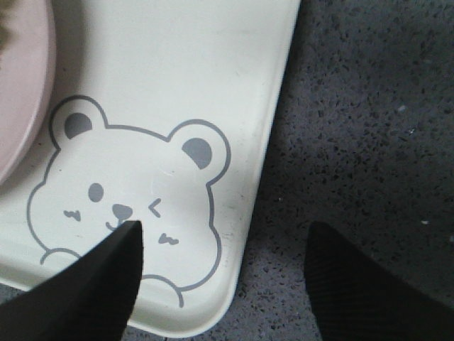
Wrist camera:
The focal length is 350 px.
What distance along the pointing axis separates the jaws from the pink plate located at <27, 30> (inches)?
around 4 inches
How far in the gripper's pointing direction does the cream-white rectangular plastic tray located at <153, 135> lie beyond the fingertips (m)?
around 0.08 meters
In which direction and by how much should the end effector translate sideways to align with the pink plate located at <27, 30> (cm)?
left 11 centimeters
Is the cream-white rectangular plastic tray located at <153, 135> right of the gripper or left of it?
left
